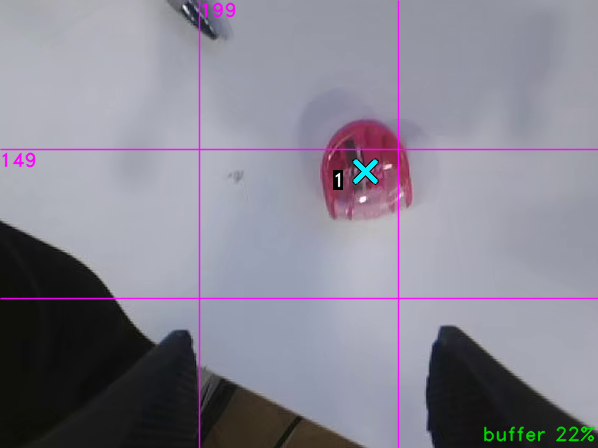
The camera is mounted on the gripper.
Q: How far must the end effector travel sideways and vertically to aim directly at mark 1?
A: Right 1.0in and up 0.3in
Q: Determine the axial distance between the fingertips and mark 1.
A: 4.1in
